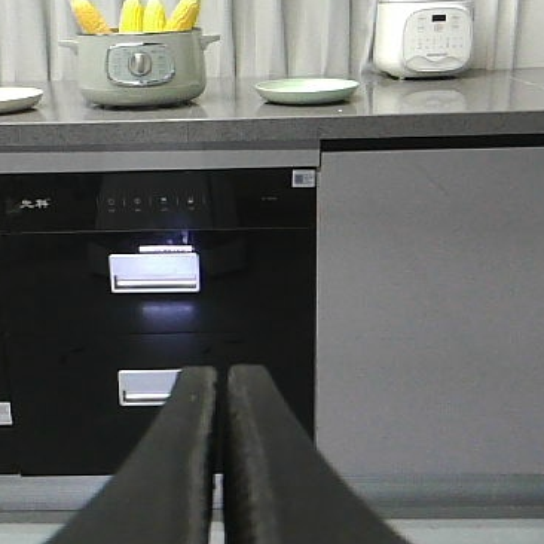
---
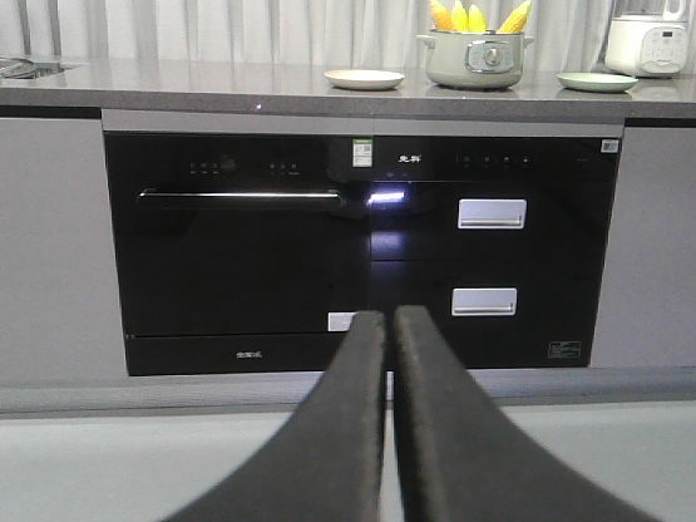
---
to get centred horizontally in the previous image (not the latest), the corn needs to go right.
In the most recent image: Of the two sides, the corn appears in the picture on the right.
